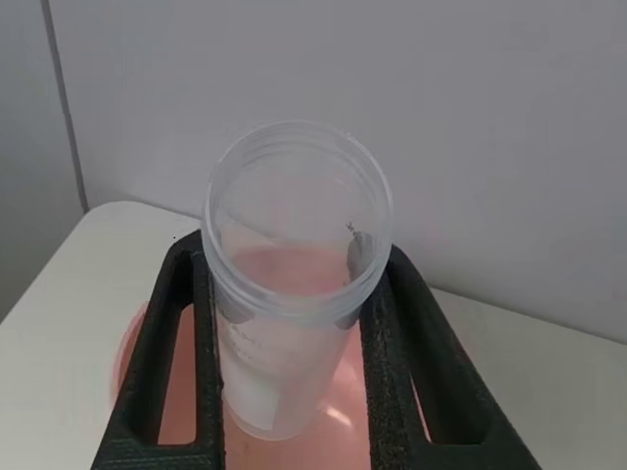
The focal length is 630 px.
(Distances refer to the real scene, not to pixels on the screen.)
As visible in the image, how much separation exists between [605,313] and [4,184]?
16.02 inches

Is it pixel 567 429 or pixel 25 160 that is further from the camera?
pixel 25 160

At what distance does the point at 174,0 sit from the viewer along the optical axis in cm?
30.6

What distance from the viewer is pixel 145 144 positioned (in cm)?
37.8

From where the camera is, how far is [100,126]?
0.376 m

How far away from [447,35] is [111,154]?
21.6 cm

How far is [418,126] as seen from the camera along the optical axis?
32.3 cm

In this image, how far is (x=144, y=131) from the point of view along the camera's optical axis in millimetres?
371

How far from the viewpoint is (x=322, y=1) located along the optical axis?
0.950 feet

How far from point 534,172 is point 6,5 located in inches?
11.38

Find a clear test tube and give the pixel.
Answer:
(297, 218)

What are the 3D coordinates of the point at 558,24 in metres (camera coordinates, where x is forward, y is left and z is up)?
(0.272, -0.097, 0.084)

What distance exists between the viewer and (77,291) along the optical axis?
0.368 meters

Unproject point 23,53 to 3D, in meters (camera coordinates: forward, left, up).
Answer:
(0.349, 0.167, 0.105)

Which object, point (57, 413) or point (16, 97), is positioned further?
point (16, 97)

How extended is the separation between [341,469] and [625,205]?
187mm

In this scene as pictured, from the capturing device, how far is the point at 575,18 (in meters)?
0.269

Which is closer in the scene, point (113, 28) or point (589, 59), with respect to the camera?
point (589, 59)
